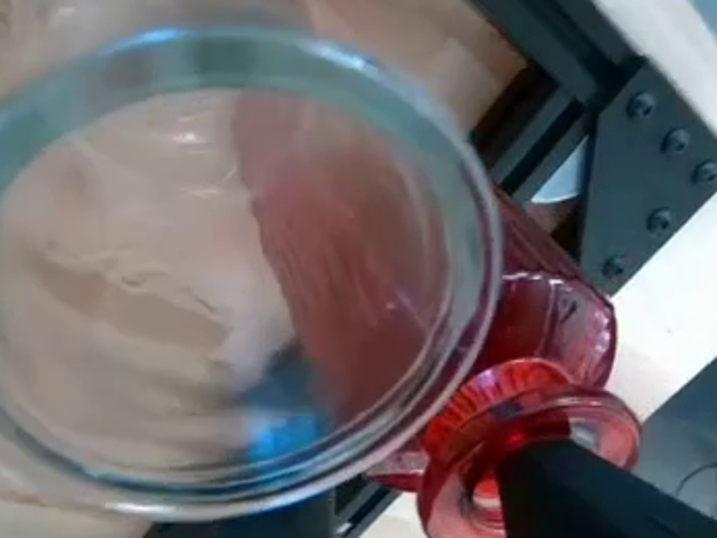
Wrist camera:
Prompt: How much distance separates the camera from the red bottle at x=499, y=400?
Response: About 0.101 m

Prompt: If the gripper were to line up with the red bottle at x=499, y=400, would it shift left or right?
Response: Right

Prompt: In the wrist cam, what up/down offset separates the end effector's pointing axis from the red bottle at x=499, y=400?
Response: 0.010 m up

